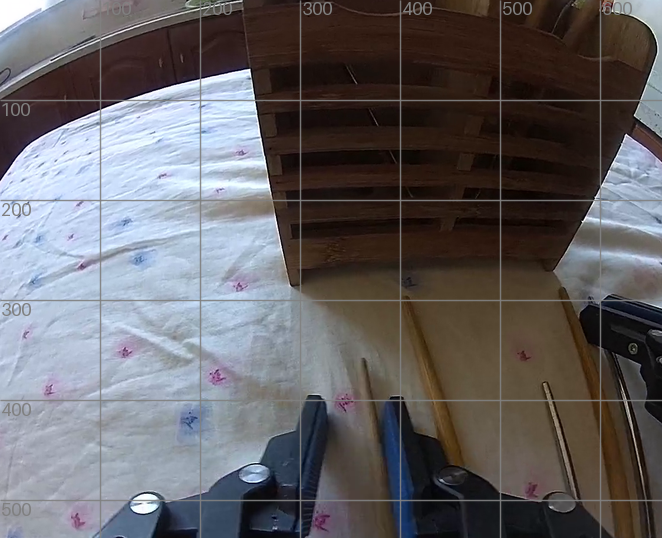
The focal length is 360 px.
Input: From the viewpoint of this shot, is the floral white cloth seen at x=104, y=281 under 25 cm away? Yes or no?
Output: yes
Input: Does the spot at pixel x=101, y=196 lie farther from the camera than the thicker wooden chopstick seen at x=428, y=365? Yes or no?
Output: yes
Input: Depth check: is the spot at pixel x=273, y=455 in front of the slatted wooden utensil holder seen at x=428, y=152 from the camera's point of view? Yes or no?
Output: yes
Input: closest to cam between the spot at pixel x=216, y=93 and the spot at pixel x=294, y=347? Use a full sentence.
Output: Depth-wise, of the spot at pixel x=216, y=93 and the spot at pixel x=294, y=347, the nearer is the spot at pixel x=294, y=347.
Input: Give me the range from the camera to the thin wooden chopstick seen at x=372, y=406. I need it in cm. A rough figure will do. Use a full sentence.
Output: The image puts the thin wooden chopstick seen at x=372, y=406 at a depth of 12 cm.
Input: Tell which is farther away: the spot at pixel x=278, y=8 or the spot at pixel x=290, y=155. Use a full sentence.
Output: In terms of distance to the camera, between the spot at pixel x=278, y=8 and the spot at pixel x=290, y=155 the larger belongs to the spot at pixel x=290, y=155.
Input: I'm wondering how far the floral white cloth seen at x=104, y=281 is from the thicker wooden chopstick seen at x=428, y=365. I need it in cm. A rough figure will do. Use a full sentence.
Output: From the thicker wooden chopstick seen at x=428, y=365 to the floral white cloth seen at x=104, y=281 it is 16 cm.
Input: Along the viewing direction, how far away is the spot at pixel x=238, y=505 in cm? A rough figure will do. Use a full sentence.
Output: The camera depth at the spot at pixel x=238, y=505 is 6 cm.
